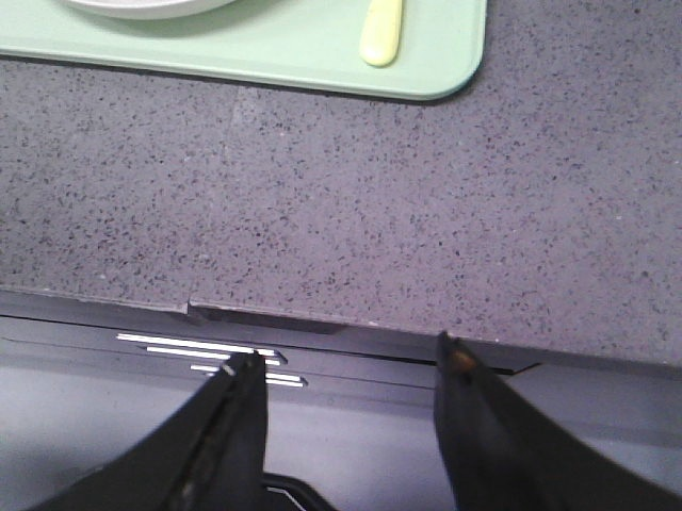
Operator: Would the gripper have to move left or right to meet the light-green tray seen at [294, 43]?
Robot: I'm going with left.
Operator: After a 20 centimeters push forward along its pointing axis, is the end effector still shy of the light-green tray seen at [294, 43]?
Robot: Yes
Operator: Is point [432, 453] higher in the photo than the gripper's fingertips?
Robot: No.
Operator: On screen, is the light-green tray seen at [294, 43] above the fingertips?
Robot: Yes.
